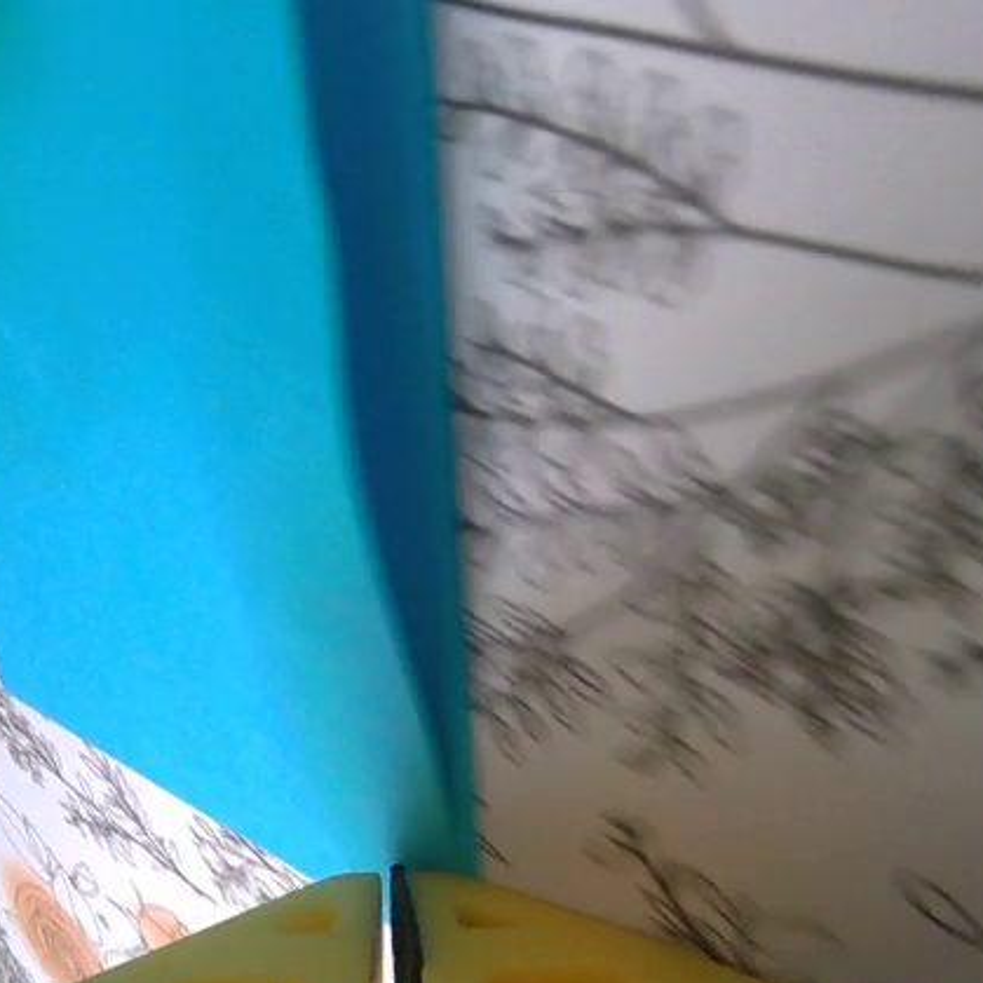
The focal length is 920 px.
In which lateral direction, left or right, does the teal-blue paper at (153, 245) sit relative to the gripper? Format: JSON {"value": "left"}
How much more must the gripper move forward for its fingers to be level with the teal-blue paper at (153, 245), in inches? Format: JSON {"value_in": 0.6}
